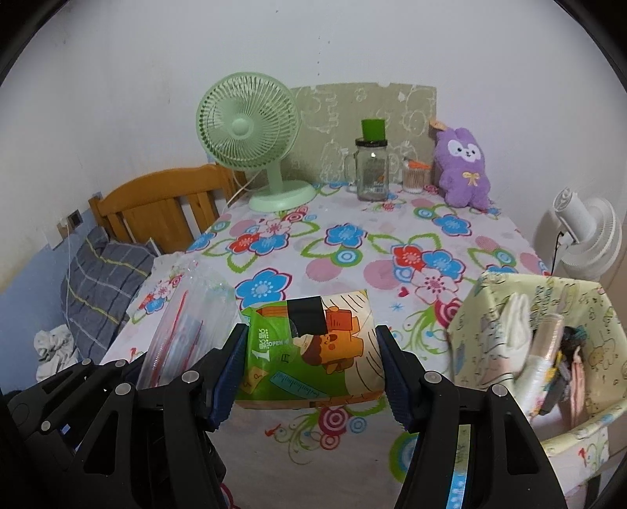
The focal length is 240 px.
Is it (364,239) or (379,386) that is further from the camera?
(364,239)

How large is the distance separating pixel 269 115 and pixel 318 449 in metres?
0.490

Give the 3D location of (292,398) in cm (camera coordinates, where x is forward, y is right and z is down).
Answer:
(9.1, -0.8, 5.5)

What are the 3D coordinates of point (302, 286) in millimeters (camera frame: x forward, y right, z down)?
(330, -13, 25)

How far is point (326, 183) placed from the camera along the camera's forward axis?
2.131 feet

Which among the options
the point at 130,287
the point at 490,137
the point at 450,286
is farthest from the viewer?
the point at 130,287

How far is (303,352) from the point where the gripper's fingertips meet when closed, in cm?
2.8

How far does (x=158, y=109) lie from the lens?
55.9cm

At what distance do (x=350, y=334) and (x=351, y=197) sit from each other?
0.494 meters

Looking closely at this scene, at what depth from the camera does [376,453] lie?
0.502 feet

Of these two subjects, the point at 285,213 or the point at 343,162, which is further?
the point at 343,162

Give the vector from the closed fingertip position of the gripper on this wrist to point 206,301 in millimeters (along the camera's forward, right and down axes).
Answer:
(4, -63, -17)

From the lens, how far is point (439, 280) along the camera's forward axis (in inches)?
11.84

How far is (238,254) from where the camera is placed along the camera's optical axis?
0.413 metres

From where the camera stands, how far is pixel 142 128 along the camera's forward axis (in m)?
0.604

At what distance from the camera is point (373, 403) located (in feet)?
0.627

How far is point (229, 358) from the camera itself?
8.6 centimetres

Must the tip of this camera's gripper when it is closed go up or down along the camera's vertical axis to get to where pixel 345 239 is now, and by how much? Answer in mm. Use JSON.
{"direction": "up", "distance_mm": 87}

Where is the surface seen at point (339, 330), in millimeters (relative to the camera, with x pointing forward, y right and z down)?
(106, 12, 28)

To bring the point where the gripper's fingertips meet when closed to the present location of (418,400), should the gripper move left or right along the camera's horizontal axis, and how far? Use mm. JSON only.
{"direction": "right", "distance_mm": 34}

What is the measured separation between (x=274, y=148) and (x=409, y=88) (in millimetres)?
383

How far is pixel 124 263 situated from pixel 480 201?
1.165 metres

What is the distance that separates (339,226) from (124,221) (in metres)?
1.082

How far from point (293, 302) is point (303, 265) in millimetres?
247

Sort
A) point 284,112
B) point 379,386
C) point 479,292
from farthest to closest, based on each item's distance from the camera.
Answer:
point 284,112, point 479,292, point 379,386

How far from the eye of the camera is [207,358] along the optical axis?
85mm
